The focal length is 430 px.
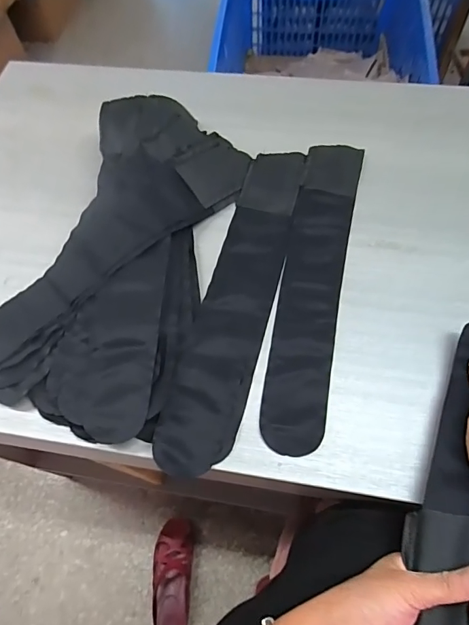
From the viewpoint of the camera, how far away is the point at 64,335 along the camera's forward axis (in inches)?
18.72

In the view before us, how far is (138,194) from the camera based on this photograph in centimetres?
52.8

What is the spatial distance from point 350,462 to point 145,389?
0.701ft

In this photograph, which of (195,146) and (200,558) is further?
(200,558)

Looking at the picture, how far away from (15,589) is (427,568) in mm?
1033

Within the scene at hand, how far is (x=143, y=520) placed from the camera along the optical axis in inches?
42.08

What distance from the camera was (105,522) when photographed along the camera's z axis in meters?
1.072

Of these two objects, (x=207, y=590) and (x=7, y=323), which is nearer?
(x=7, y=323)

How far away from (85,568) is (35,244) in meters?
0.837

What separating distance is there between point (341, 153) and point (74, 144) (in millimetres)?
383

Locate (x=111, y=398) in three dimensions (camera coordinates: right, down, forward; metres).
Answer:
(-0.122, 0.086, 0.430)

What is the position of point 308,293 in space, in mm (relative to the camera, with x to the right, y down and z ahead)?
(87, -23, 506)

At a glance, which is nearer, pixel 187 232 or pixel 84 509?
pixel 187 232

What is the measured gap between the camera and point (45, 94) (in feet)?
2.230

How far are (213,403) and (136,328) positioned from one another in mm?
115

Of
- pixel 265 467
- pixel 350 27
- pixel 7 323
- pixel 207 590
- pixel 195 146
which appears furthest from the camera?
pixel 350 27

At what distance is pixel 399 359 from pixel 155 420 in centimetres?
26.6

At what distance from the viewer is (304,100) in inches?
26.67

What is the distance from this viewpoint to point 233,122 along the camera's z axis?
2.169 feet

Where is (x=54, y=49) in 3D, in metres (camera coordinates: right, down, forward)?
(-0.795, -1.157, 1.898)

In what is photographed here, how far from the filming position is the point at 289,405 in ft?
1.460

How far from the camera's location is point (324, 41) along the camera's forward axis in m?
1.731

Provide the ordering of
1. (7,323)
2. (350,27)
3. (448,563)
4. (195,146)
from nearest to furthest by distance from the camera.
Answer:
(448,563) < (7,323) < (195,146) < (350,27)
